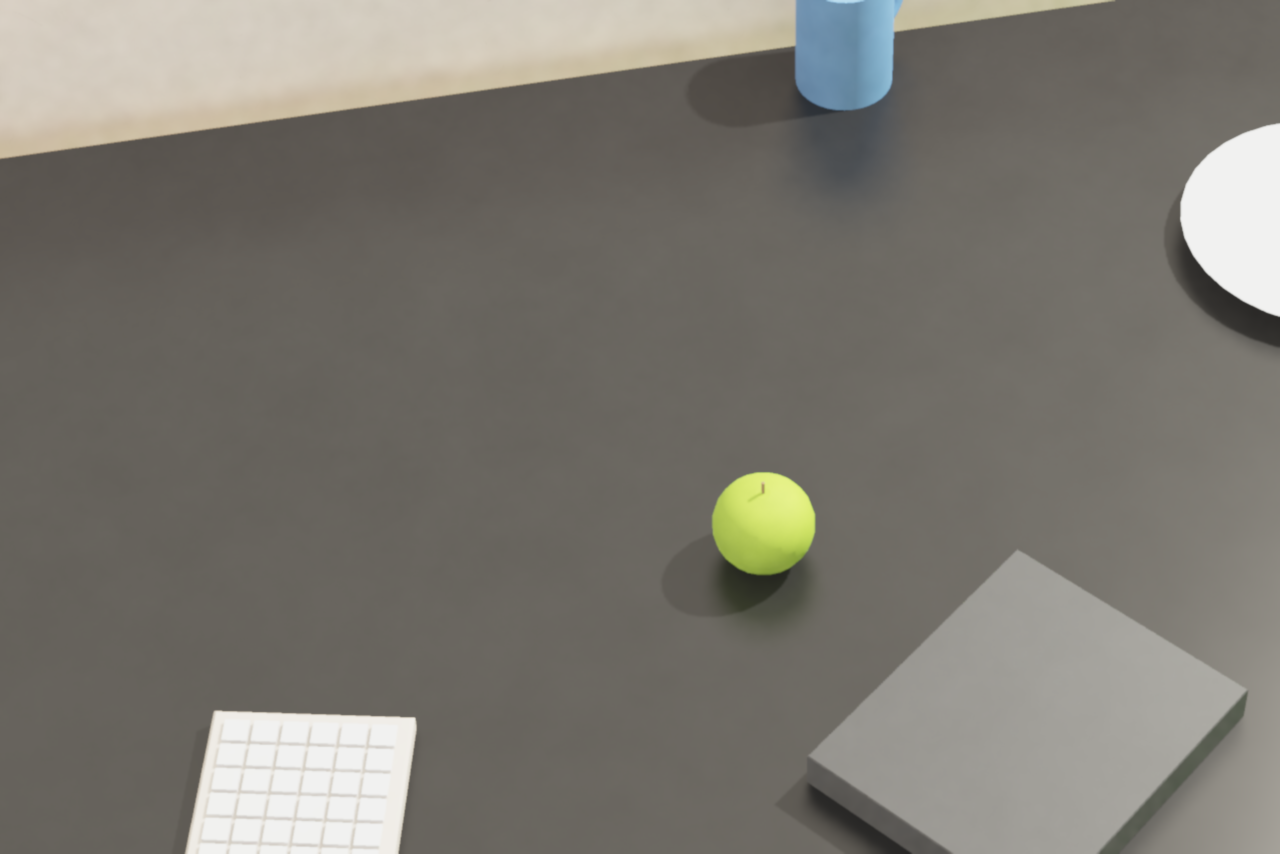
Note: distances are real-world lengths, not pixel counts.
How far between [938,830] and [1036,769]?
7.7 centimetres

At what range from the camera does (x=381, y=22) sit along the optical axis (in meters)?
2.356

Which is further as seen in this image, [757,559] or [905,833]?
[757,559]

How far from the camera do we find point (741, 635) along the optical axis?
200.1 cm

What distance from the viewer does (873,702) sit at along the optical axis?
1.925 metres

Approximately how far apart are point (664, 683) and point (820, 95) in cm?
56.4

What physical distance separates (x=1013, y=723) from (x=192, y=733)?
525 mm

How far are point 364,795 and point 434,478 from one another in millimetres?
277

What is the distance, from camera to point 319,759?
1926 millimetres

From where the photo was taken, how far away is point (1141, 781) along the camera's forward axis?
1.877 m

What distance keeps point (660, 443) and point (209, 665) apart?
35.0 centimetres

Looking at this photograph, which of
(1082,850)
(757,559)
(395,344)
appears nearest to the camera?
(1082,850)

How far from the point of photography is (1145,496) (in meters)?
2.067

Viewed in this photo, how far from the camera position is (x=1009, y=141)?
2.307m

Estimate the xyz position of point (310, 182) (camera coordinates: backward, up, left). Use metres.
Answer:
(-2.306, 0.185, 0.249)

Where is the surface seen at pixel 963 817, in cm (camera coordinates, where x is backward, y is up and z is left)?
(-186.4, -23.9, -19.8)

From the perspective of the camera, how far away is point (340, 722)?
76.70 inches

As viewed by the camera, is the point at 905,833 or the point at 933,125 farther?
the point at 933,125

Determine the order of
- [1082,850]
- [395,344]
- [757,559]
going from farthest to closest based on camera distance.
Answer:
[395,344]
[757,559]
[1082,850]

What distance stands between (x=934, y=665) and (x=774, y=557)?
5.18 inches

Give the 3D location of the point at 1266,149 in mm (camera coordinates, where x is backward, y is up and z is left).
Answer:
(-2269, 206, -466)

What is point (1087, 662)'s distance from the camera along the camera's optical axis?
1.940 metres
